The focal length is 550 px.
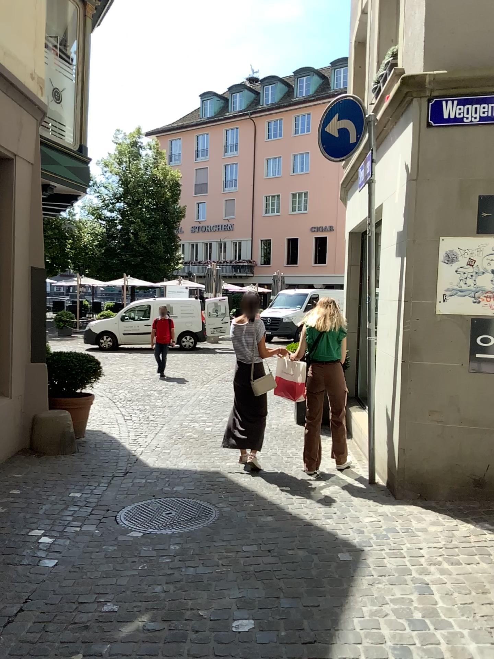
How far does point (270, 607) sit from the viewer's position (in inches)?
102

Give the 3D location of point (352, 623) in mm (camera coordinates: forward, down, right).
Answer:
(2451, 1324, 468)

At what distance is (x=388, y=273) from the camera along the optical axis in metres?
4.29

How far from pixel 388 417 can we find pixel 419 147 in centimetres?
208

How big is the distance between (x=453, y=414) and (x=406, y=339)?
65 cm

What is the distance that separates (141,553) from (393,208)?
3044 millimetres

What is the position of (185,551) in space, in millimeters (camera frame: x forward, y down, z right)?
(3258, 1331, -374)

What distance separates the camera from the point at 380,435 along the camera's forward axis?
451 centimetres

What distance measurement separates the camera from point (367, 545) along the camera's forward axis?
3.26 m

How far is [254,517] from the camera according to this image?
3.80 m

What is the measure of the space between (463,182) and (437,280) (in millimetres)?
730

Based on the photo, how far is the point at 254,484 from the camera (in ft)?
15.2

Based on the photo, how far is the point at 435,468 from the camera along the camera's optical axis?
4.16 meters

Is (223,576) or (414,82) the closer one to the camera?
(223,576)

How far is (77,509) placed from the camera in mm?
3912

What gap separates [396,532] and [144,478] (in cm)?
224

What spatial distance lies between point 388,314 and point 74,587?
9.45 ft

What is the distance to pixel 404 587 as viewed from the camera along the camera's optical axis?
2760 millimetres

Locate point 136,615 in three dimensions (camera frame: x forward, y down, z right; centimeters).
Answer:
(254, 134, -52)
